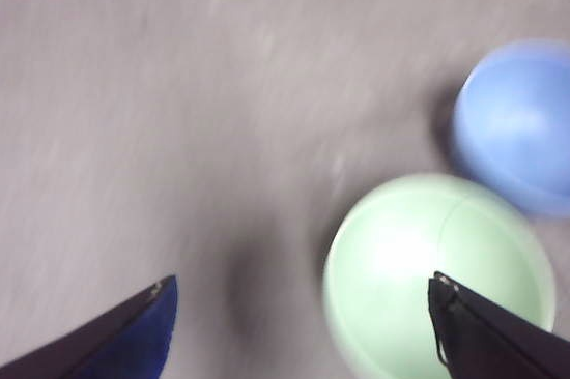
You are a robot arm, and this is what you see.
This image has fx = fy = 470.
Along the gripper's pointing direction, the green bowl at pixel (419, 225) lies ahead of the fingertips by 239 mm.
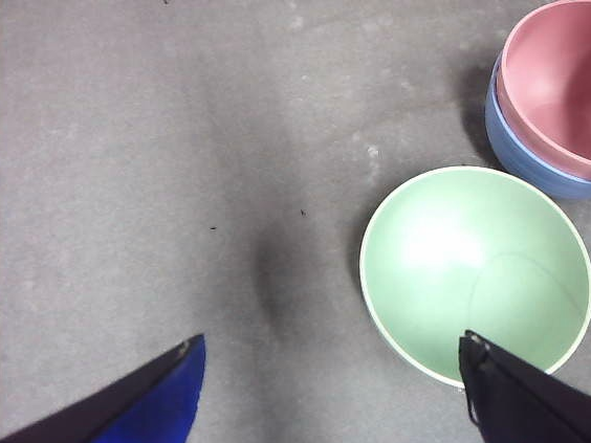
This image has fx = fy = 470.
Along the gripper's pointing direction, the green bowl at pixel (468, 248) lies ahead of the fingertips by 244 mm.
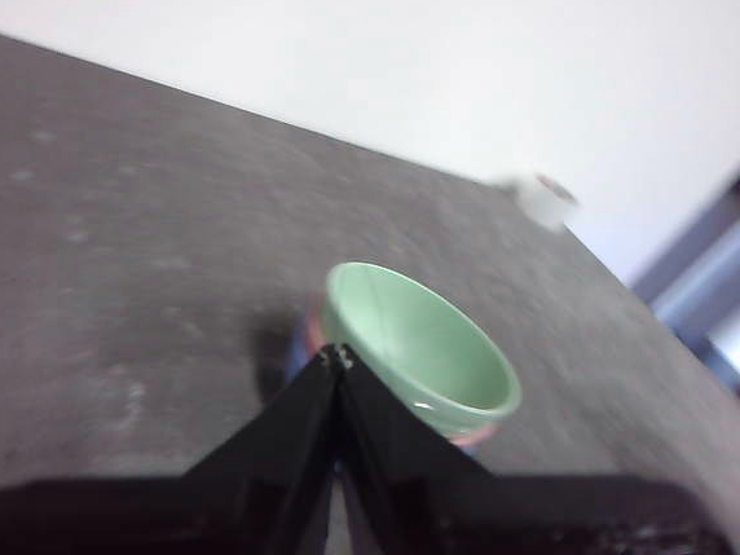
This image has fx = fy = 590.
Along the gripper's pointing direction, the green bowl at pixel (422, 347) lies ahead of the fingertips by 310 mm.
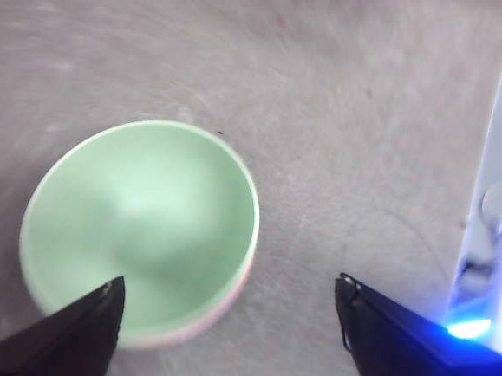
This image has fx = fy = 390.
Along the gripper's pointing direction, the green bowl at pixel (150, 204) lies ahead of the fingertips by 224 mm.
